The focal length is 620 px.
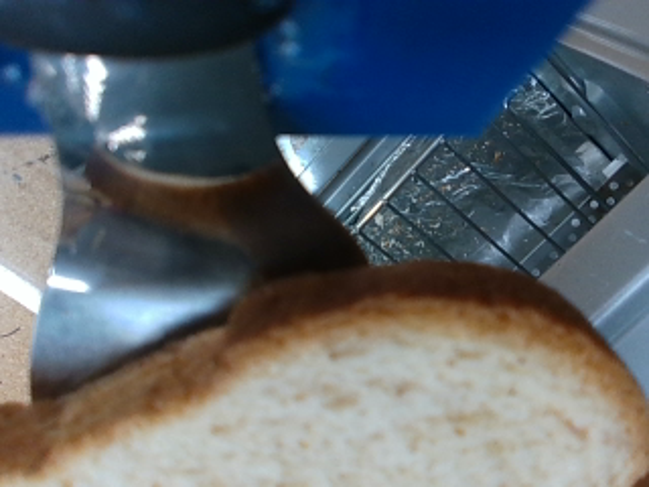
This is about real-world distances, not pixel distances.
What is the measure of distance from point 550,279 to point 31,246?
0.332 metres

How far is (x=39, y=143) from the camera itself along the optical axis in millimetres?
371

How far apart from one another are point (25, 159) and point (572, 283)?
1.070ft

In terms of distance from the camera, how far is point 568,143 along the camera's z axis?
320 millimetres

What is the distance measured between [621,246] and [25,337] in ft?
1.262

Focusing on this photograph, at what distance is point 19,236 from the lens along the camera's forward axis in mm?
393

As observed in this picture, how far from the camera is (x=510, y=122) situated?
314mm

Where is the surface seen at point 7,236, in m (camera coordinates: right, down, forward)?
(-0.205, -0.003, 0.392)

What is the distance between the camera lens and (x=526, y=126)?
0.315 meters

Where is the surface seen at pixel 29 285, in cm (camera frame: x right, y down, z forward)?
(-19.8, 2.9, 40.6)

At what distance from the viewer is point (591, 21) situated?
0.227 metres

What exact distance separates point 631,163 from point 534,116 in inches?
2.07

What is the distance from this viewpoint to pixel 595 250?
0.179 meters

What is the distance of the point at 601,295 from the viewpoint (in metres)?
0.173

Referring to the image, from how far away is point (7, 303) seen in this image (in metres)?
0.410

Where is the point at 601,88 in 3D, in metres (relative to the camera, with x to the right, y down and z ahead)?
(0.108, -0.062, 0.253)

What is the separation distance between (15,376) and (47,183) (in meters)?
0.145
